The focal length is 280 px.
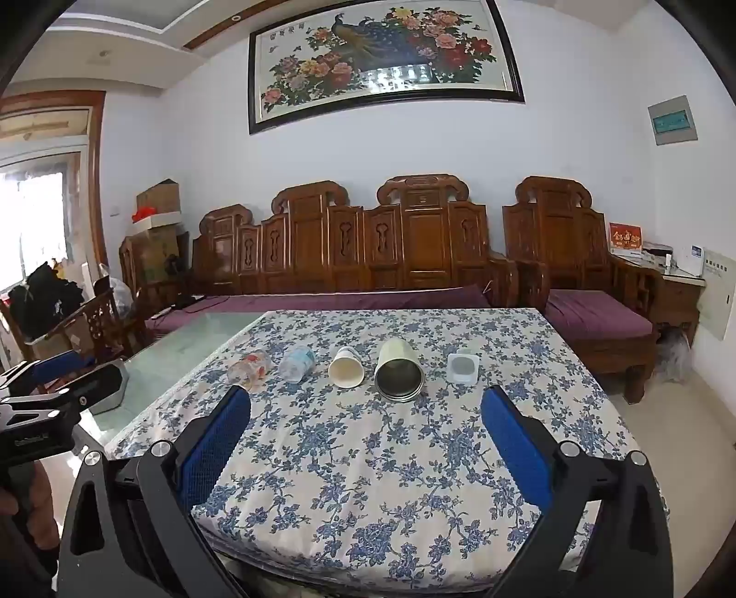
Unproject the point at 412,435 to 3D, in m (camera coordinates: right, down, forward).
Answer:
(0.074, 0.202, 0.420)

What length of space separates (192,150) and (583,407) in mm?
2754

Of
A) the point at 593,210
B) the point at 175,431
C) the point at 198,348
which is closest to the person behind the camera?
the point at 175,431

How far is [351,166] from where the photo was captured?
1.565m

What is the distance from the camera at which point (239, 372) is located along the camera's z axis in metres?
0.637

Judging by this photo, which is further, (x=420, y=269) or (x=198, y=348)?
(x=420, y=269)

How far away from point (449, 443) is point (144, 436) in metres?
0.582

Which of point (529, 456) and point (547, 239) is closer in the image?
point (529, 456)

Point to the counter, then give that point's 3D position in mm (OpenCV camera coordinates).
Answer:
(460, 460), at (136, 219, 354)

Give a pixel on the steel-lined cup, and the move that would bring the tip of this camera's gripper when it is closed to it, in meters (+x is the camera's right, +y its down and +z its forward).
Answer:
[397, 370], offset (0.057, 0.079, 0.398)

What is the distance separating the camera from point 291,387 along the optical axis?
1.897 ft

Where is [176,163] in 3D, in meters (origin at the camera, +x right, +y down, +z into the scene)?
(-1.674, -1.294, 1.826)

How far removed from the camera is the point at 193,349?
0.785m

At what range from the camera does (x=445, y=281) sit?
4.975ft

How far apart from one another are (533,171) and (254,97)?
193.1 centimetres

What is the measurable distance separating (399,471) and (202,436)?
350 mm

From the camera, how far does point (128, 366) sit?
2.234 ft

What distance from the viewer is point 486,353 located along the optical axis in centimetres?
62.8

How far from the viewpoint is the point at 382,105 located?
1389 millimetres
